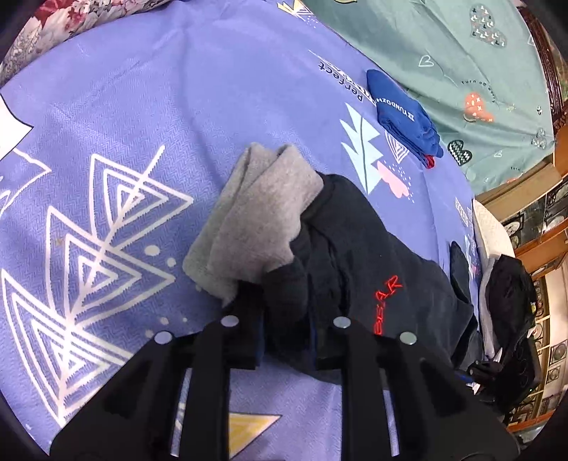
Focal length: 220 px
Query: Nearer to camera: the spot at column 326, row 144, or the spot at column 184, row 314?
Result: The spot at column 184, row 314
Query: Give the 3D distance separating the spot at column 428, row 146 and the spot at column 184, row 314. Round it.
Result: Approximately 52 centimetres
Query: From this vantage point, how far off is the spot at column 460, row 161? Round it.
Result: Approximately 65 centimetres
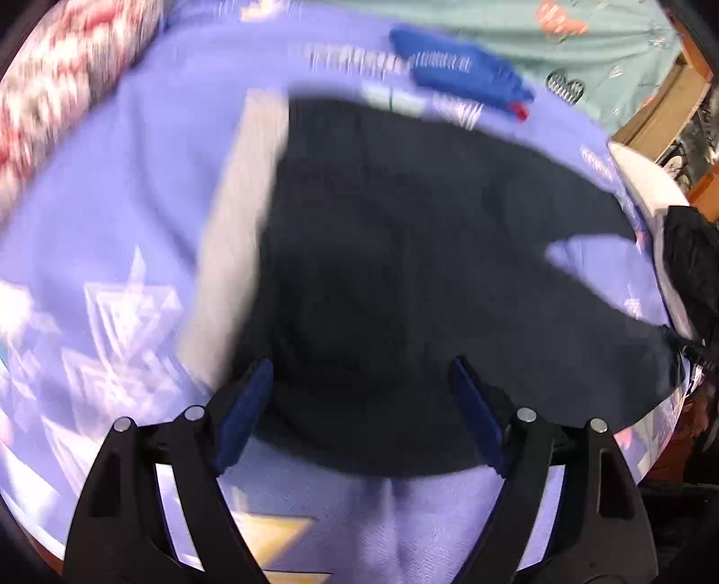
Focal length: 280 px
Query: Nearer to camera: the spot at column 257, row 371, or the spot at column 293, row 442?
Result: The spot at column 257, row 371
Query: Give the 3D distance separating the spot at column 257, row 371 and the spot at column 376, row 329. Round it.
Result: Approximately 8 centimetres
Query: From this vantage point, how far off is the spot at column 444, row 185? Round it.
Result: Approximately 22 centimetres
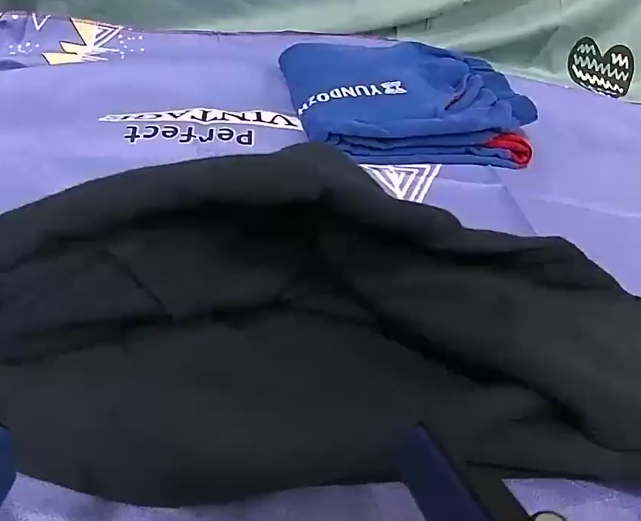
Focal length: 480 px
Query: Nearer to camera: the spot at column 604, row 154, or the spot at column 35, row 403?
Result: The spot at column 35, row 403
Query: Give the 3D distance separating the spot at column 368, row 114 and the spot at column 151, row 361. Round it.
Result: Approximately 27 centimetres
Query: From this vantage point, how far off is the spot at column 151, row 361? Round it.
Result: Approximately 18 centimetres
